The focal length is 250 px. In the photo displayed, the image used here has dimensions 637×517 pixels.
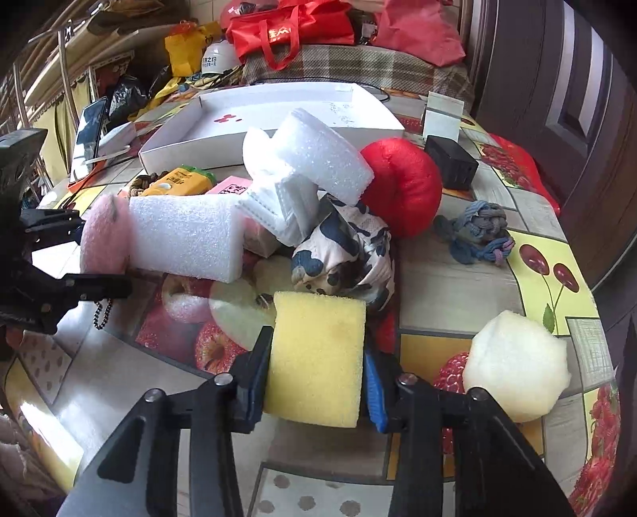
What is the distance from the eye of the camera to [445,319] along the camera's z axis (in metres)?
0.128

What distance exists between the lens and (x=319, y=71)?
0.567 meters

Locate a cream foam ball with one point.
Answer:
(517,365)

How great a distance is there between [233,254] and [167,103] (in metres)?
0.755

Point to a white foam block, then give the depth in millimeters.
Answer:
[184, 242], 112 millimeters

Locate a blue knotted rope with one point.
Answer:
(475, 236)

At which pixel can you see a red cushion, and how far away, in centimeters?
(402, 186), 12.6 centimeters

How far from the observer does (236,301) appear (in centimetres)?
13.0

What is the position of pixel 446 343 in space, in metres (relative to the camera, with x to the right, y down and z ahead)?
(0.073, 0.042, 0.119)

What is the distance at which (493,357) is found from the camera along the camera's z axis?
0.287 feet

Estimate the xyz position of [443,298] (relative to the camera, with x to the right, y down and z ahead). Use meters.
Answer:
(0.079, 0.018, 0.137)

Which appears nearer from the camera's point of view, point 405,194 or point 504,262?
point 405,194

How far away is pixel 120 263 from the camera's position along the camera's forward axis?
0.374 ft

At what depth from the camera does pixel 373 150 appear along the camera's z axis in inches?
4.87

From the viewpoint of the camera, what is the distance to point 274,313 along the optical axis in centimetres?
12.6

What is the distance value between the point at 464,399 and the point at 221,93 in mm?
511

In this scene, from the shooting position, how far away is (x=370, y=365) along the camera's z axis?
0.275 ft

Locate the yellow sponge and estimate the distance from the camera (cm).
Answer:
(316,358), 8.7 cm

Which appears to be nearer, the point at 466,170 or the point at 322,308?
the point at 322,308

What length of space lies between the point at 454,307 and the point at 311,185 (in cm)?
11.1

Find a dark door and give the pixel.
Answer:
(557, 80)

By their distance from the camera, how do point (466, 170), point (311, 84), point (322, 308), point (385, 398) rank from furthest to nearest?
point (311, 84) → point (466, 170) → point (322, 308) → point (385, 398)

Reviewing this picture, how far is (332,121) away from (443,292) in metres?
0.273
